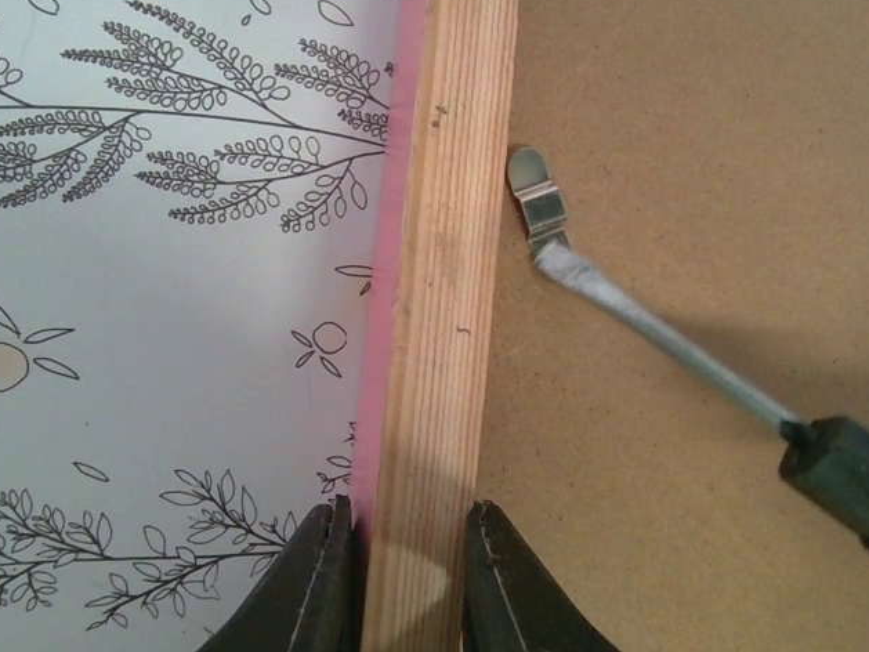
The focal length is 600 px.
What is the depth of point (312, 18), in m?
0.106
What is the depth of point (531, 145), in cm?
10.6
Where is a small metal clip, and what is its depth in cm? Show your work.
Position in the image: (535, 191)
Edges: (522, 148), (551, 241)
Size in pixels = sqrt((551 - 522)^2 + (241 - 148)^2) = 97 px
True size: about 1.7 cm
Distance = focal length * true size / size in pixels = 600 * 1.7 / 97 = 10.5 cm
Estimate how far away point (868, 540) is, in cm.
8.2
